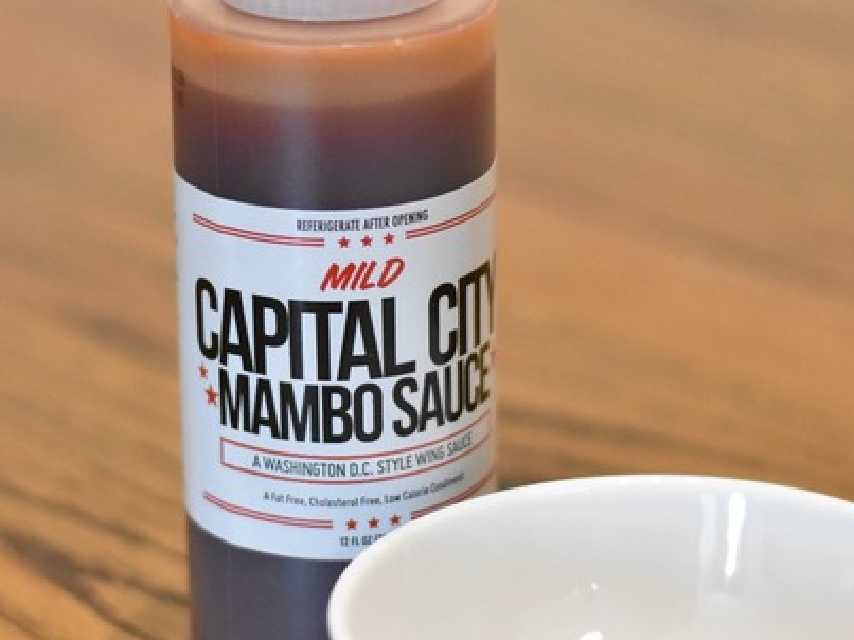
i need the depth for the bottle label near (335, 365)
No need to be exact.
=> About 61 cm
